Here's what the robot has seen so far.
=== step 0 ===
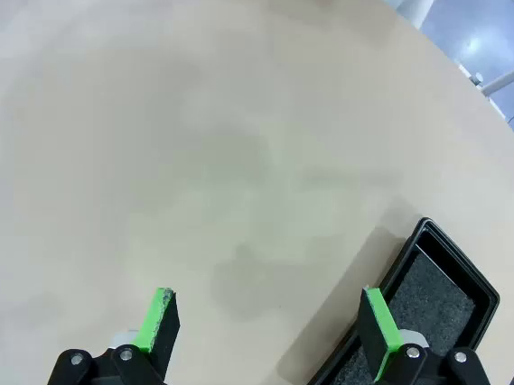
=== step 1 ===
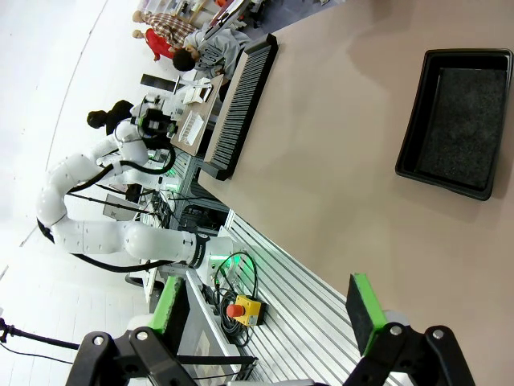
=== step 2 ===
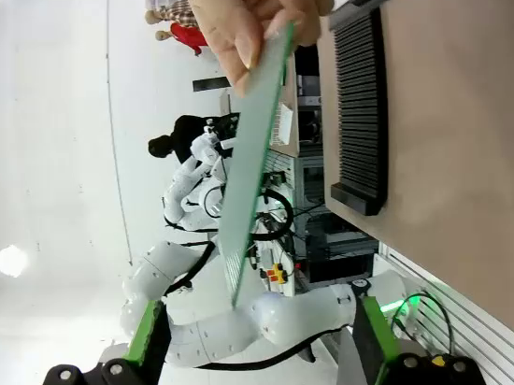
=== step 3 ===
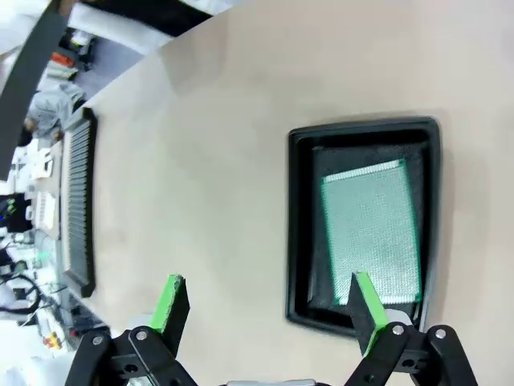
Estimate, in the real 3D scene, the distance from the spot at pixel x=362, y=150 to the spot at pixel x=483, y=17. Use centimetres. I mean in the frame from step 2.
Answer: about 38.0 centimeters
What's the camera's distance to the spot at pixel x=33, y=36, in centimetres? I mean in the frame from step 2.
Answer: about 389.5 centimeters
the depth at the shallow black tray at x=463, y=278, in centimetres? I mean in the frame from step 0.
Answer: about 26.0 centimeters
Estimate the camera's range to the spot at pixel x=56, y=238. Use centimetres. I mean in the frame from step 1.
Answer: about 75.9 centimeters
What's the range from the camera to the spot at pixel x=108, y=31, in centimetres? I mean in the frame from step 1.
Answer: about 394.6 centimeters
